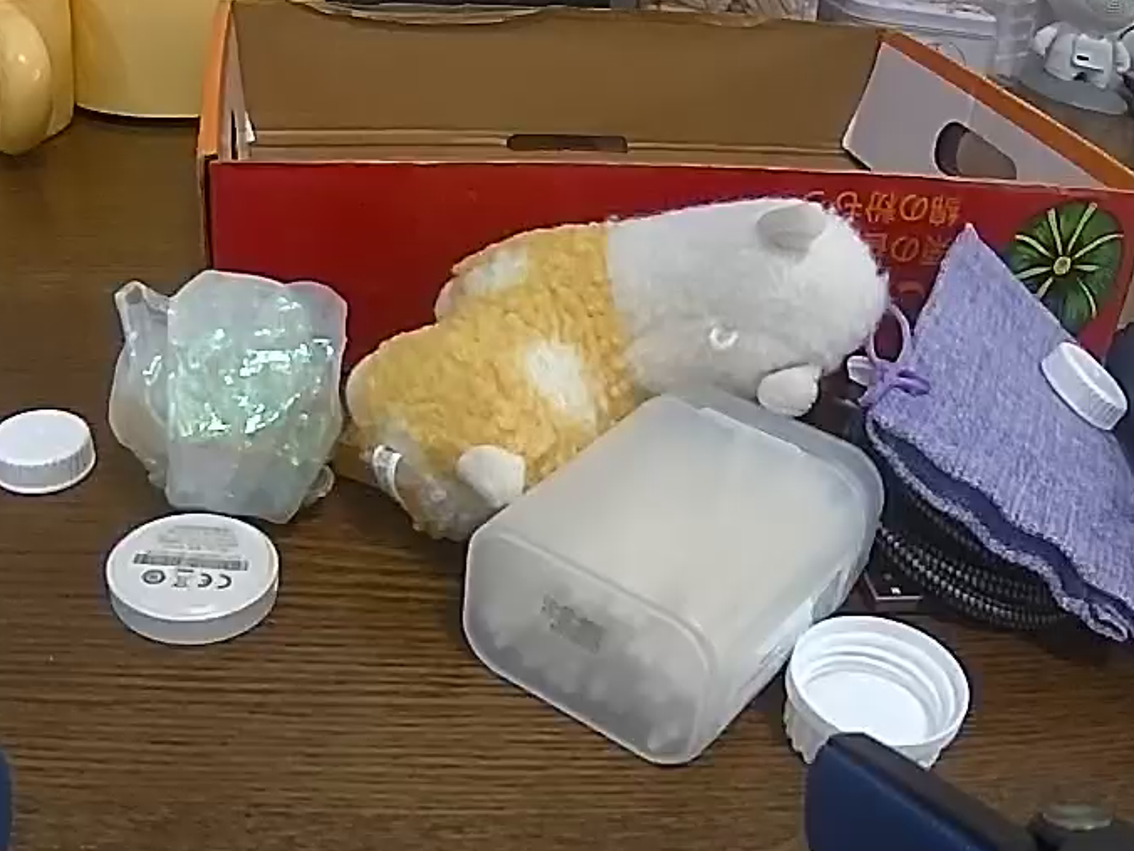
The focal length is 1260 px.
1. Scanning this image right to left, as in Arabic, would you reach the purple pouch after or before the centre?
Before
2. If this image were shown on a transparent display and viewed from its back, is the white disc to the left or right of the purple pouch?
Right
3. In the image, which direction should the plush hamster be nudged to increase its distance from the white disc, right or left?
Right
